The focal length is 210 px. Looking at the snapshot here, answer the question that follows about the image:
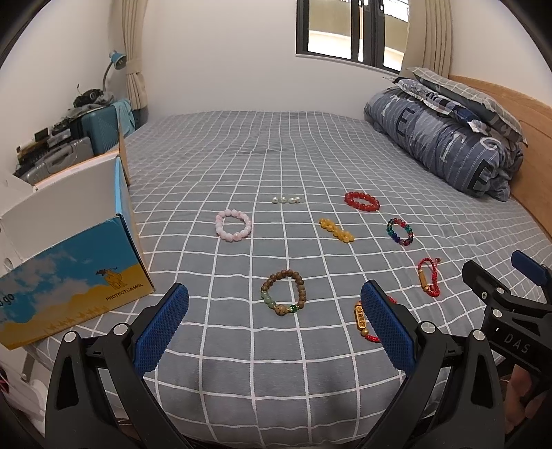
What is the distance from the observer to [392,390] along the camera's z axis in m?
0.132

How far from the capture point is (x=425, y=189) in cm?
51.3

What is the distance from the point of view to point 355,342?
0.593ft

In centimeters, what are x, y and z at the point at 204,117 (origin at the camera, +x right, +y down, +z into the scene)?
(-39.5, -61.1, 102.9)

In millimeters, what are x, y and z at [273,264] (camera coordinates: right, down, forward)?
(-1, 48, 276)

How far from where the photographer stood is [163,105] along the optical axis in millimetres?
1057

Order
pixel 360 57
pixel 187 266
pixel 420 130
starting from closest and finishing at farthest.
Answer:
pixel 187 266
pixel 420 130
pixel 360 57

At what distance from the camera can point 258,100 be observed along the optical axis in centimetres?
109.1

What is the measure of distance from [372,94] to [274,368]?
4.697ft

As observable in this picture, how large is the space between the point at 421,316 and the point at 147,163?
0.817 meters

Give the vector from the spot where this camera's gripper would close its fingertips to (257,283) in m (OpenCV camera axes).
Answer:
(-0.020, 0.032, 0.118)

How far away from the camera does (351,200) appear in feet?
1.351

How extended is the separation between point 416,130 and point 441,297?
0.804 m

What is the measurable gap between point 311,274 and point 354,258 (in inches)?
2.87

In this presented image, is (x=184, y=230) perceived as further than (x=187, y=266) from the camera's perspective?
Yes

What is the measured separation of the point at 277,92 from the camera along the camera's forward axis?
1062mm

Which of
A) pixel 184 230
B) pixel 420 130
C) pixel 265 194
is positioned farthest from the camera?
pixel 420 130

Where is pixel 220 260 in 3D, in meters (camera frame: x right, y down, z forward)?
(-0.072, 0.045, 0.273)

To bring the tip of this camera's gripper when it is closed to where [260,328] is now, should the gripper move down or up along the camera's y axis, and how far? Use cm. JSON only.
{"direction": "down", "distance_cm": 6.8}

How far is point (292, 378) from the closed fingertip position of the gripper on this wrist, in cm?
10.4

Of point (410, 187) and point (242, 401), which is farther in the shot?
point (410, 187)

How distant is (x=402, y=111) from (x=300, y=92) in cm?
59.8

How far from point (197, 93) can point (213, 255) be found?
47.09 inches

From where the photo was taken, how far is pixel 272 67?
0.970 m

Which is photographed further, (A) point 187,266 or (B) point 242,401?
(A) point 187,266

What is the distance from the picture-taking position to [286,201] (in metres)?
0.406

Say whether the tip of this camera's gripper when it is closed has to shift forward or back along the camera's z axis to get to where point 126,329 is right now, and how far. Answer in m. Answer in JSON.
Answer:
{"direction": "back", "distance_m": 0.070}
